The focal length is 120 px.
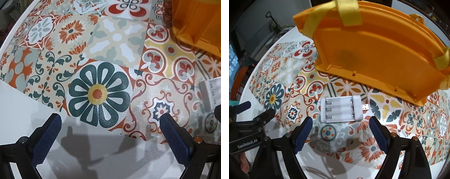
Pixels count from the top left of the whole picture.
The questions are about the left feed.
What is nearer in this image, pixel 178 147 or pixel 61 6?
pixel 178 147

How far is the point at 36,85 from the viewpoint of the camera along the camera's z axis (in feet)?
0.62

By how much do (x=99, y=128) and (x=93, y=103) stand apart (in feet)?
0.12

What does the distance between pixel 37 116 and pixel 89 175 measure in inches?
4.92

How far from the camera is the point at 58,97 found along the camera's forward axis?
178 mm

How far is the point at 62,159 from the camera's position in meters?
0.15

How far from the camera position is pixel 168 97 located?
159 millimetres

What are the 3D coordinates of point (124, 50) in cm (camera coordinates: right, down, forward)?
(2.2, -6.1, 18.4)

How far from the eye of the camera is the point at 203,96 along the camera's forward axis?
14.7 cm

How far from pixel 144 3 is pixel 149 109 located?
0.22m

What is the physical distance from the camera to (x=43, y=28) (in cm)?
22.4

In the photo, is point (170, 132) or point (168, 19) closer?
point (170, 132)

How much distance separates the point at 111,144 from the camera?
6.06 inches

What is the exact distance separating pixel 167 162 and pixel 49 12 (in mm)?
393

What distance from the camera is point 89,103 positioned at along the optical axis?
0.17 meters

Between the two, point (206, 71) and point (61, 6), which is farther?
point (61, 6)

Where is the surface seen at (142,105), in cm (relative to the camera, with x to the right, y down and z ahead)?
(4.2, 2.2, 16.2)
